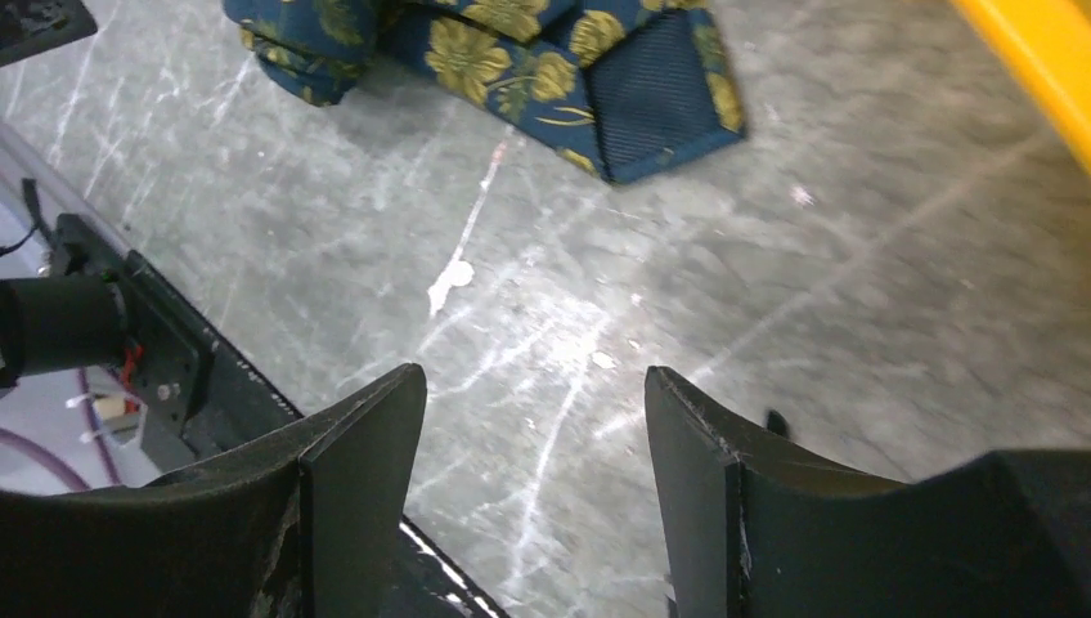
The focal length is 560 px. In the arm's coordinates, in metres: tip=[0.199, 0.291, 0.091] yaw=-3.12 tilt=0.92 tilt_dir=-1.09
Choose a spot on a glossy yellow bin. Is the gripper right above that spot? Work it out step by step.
Glossy yellow bin: pixel (1036, 31)
Where the gripper would land: (644, 341)
Error right in the picture ≈ 0.106 m
Error up in the picture ≈ 0.079 m
Picture right, in the arm's axes = (cos(yaw), sin(yaw)) = (cos(-3.12), sin(-3.12)) = (-1.000, -0.022)
Picture up, in the arm's axes = (-sin(yaw), cos(yaw)) = (0.022, -1.000)
Move = error right × picture right + error up × picture up = 0.106 × (-1.000, -0.022) + 0.079 × (0.022, -1.000) = (-0.104, -0.081) m
Target = tip + move = (0.199, 0.291) + (-0.104, -0.081) = (0.095, 0.210) m
Distance to move = √((-0.104)² + (-0.081)²) = 0.132 m
Lined up (within 0.02 m)? 0.132 ≥ 0.02, so no
